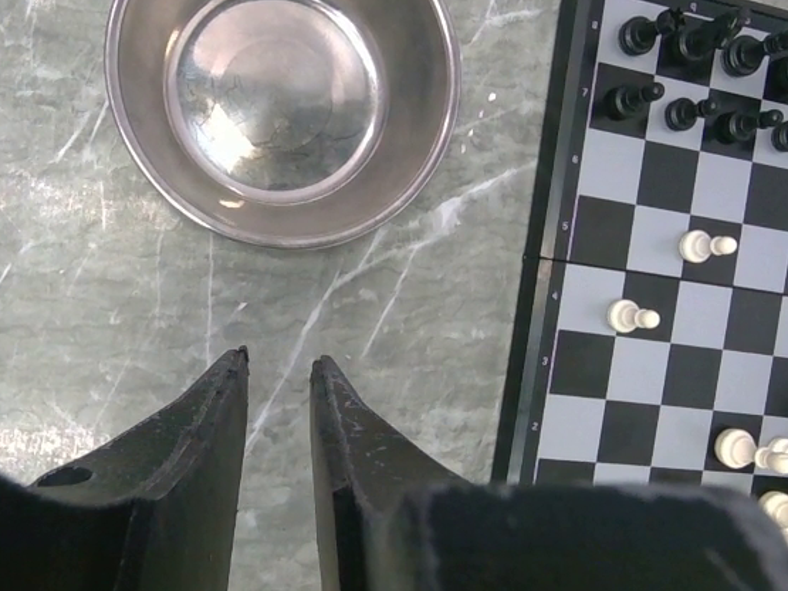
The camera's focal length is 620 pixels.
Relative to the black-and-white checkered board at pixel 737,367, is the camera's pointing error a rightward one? no
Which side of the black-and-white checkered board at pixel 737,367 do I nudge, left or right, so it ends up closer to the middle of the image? right
